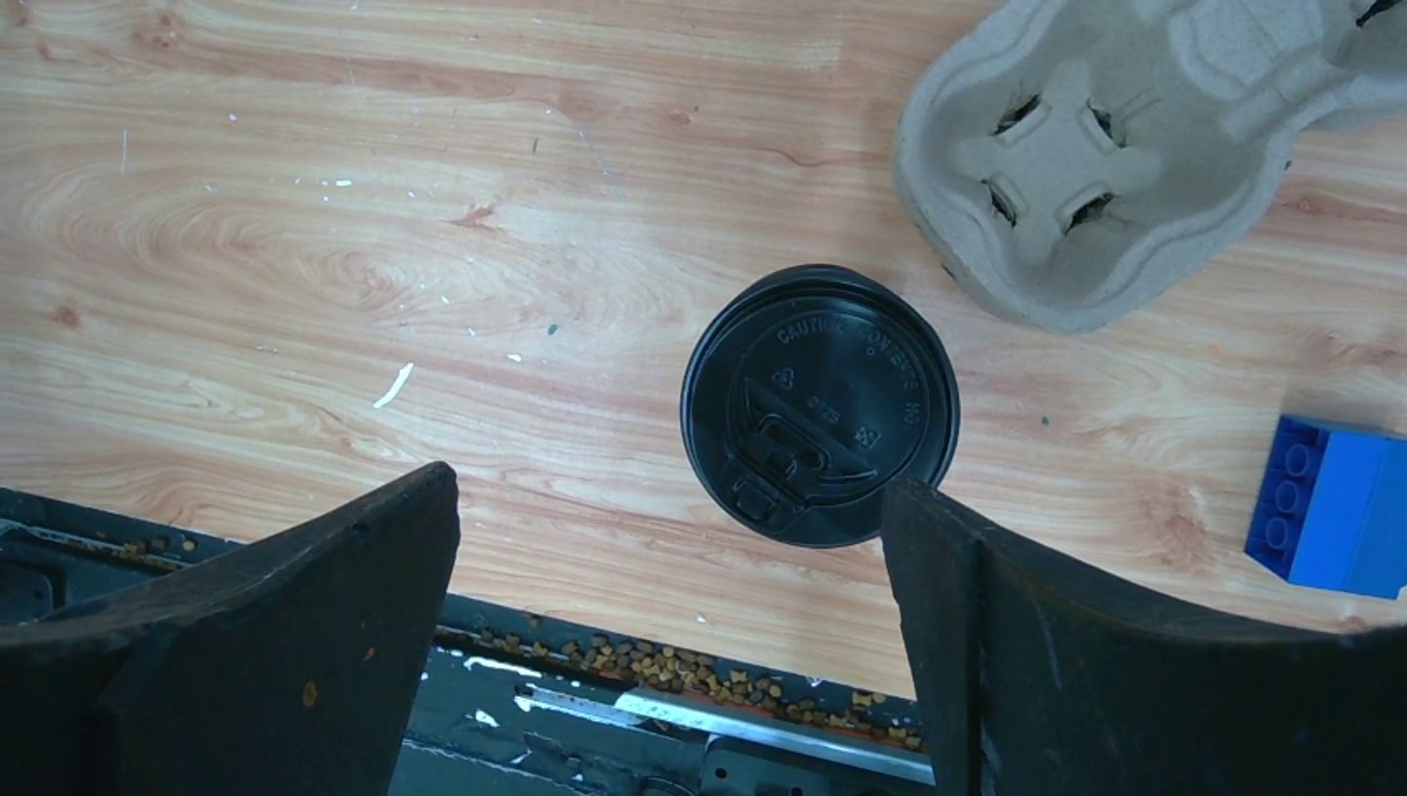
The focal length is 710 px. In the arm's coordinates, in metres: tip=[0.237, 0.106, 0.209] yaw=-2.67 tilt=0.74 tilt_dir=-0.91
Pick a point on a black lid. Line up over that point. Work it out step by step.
Black lid: pixel (820, 403)
Spot straight below the gripper: (721, 413)
Error right in the picture ≈ 0.031 m
Error up in the picture ≈ 0.003 m
Picture right, in the arm's axes = (cos(yaw), sin(yaw)) = (cos(-2.67), sin(-2.67)) = (-0.891, -0.454)
Picture up, in the arm's axes = (-sin(yaw), cos(yaw)) = (0.454, -0.891)
Move = error right * picture right + error up * picture up = 0.031 * (-0.891, -0.454) + 0.003 * (0.454, -0.891) = (-0.026, -0.017) m
New position = tip + move = (0.237, 0.106) + (-0.026, -0.017) = (0.211, 0.089) m
Distance to move = sqrt((-0.026)^2 + (-0.017)^2) = 0.031 m
Lined up before moving (within 0.02 m)? 0.031 >= 0.02, so no
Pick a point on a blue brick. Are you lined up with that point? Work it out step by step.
Blue brick: pixel (1336, 506)
Spot straight below the gripper: (721, 413)
Error right in the picture ≈ 0.230 m
Error up in the picture ≈ -0.047 m
Picture right, in the arm's axes = (cos(yaw), sin(yaw)) = (cos(-2.67), sin(-2.67)) = (-0.891, -0.454)
Picture up, in the arm's axes = (-sin(yaw), cos(yaw)) = (0.454, -0.891)
Move = error right * picture right + error up * picture up = 0.230 * (-0.891, -0.454) + (-0.047) * (0.454, -0.891) = (-0.226, -0.063) m
New position = tip + move = (0.237, 0.106) + (-0.226, -0.063) = (0.011, 0.043) m
Distance to move = sqrt((-0.226)^2 + (-0.063)^2) = 0.235 m
Lined up (within 0.02 m)? 0.235 >= 0.02, so no
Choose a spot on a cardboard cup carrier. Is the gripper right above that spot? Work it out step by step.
Cardboard cup carrier: pixel (1129, 150)
Spot straight below the gripper: (721, 413)
Error right in the picture ≈ 0.142 m
Error up in the picture ≈ 0.088 m
Picture right, in the arm's axes = (cos(yaw), sin(yaw)) = (cos(-2.67), sin(-2.67)) = (-0.891, -0.454)
Picture up, in the arm's axes = (-sin(yaw), cos(yaw)) = (0.454, -0.891)
Move = error right * picture right + error up * picture up = 0.142 * (-0.891, -0.454) + 0.088 * (0.454, -0.891) = (-0.087, -0.143) m
New position = tip + move = (0.237, 0.106) + (-0.087, -0.143) = (0.150, -0.037) m
Distance to move = sqrt((-0.087)^2 + (-0.143)^2) = 0.167 m
Lined up (within 0.02 m)? 0.167 >= 0.02, so no
